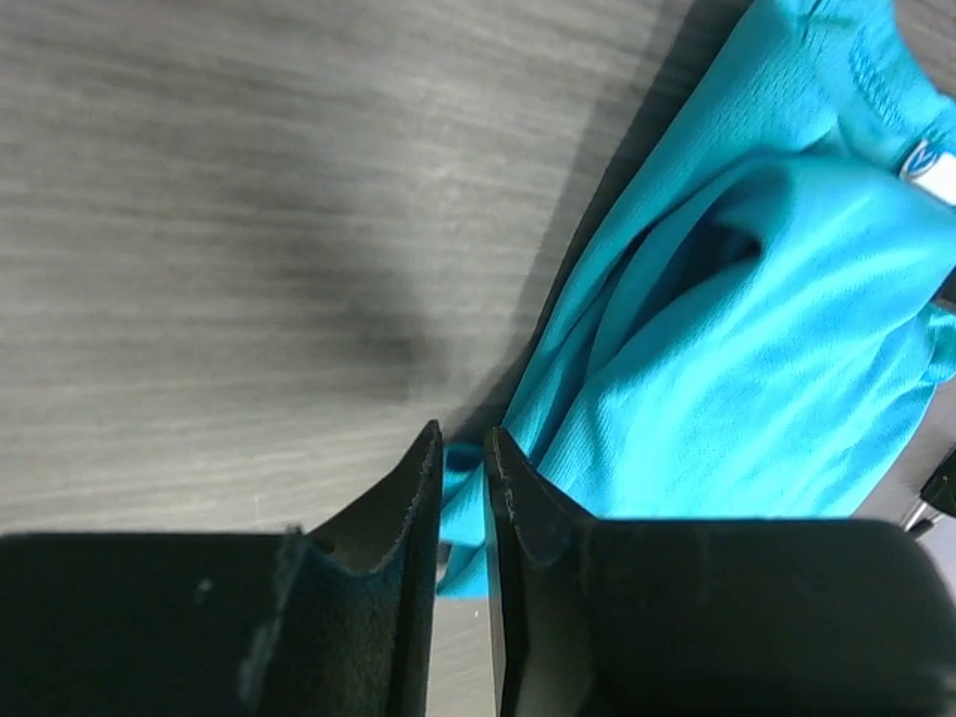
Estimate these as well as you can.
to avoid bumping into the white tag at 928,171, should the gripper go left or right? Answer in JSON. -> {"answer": "left"}
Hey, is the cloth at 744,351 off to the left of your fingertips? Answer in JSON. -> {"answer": false}
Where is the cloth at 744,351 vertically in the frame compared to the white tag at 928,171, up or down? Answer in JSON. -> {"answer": "down"}
